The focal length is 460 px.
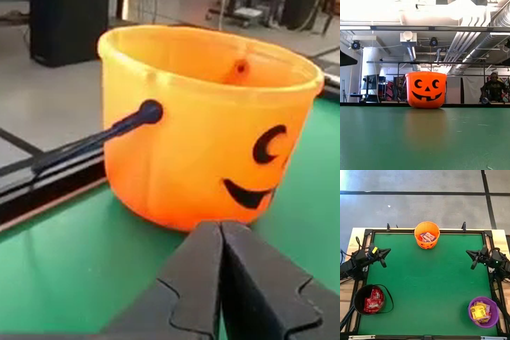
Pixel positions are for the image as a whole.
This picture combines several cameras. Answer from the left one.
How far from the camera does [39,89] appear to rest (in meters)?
3.21

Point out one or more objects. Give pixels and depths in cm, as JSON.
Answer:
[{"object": "orange bucket", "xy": [207, 125], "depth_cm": 29.9}]

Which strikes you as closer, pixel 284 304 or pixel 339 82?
pixel 284 304

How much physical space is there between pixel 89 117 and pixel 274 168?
2600mm

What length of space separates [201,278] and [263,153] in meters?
0.26

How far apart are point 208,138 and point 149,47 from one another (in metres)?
0.16

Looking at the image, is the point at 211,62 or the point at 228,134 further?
the point at 211,62

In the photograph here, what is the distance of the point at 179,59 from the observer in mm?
439

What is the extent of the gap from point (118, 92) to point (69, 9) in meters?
3.51

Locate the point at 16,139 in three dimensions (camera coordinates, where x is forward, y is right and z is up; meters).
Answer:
(2.477, -0.830, 0.163)

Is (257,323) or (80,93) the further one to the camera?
(80,93)

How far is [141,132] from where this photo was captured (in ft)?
1.04

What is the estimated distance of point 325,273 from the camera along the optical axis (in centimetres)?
34.7

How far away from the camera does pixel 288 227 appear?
0.40m

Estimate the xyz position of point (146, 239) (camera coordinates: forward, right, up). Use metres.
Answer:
(0.359, -0.018, -0.054)

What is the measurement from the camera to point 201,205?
33.7cm

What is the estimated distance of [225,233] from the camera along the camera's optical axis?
9.7cm

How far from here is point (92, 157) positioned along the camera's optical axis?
1.377ft
